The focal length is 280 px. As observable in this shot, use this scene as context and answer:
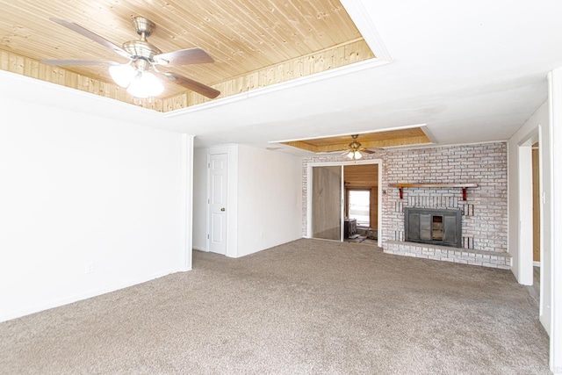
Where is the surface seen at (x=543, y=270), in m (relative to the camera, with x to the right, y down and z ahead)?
(2.53, 0.80, 2.65)

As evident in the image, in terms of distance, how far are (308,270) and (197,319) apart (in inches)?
84.9

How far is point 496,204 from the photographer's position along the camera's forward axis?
5.09m

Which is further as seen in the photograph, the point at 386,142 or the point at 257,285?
the point at 386,142

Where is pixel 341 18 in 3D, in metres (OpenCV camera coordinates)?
(0.40, -1.14, 1.84)

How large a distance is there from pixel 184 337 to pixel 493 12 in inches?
122

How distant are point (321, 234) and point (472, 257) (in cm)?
355

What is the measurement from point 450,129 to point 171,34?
3.87 m

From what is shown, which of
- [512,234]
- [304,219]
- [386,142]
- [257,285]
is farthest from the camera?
[304,219]

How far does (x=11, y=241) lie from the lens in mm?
2758

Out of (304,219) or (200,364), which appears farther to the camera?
(304,219)

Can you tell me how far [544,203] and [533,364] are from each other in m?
1.37

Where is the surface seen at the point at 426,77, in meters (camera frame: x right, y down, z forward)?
(1.15, -0.87, 2.18)

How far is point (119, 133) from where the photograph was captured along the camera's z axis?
3592mm

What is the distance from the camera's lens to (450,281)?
3.97 m

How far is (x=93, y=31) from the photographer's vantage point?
80.4 inches

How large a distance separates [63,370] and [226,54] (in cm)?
273

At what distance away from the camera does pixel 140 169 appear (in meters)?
3.84

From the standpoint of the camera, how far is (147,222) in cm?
394

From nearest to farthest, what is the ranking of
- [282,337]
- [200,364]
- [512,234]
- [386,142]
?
1. [200,364]
2. [282,337]
3. [512,234]
4. [386,142]

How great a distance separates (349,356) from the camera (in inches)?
85.4

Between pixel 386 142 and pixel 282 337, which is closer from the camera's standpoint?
pixel 282 337

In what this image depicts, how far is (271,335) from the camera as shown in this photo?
247 cm
